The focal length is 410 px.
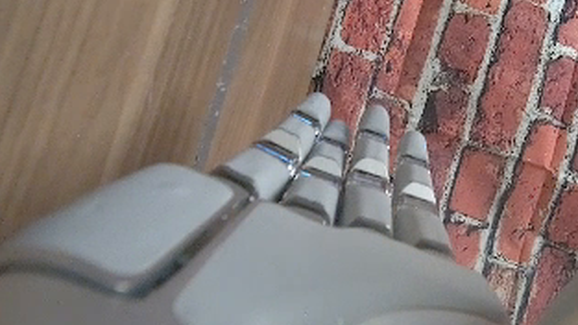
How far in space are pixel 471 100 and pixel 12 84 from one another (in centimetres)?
48.0

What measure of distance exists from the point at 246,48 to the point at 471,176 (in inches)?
14.02

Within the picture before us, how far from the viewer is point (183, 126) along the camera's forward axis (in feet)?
0.813

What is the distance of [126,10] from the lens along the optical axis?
17.5cm

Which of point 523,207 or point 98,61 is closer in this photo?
point 98,61

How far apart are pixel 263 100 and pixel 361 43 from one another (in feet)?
0.718

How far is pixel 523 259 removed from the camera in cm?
50.7

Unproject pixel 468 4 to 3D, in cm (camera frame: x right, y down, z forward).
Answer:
(23.5, -19.4, 49.3)

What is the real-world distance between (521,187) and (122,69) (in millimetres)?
485

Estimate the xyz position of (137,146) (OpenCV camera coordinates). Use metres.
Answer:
(-0.064, -0.008, 0.214)

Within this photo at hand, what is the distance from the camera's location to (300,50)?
0.437 meters

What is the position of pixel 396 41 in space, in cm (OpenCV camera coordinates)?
(14.2, -14.9, 52.1)

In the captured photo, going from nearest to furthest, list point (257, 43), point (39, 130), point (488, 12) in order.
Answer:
point (39, 130), point (257, 43), point (488, 12)

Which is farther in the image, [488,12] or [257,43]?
[488,12]

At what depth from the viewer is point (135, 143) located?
8.26 inches

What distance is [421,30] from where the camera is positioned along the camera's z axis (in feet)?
1.681

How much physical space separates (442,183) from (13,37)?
47.7 centimetres

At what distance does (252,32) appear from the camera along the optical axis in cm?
29.7

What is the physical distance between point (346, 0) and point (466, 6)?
0.160m

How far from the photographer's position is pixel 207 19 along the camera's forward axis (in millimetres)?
236

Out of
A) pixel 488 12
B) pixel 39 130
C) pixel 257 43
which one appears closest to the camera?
pixel 39 130

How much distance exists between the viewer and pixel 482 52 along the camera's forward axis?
0.490 metres
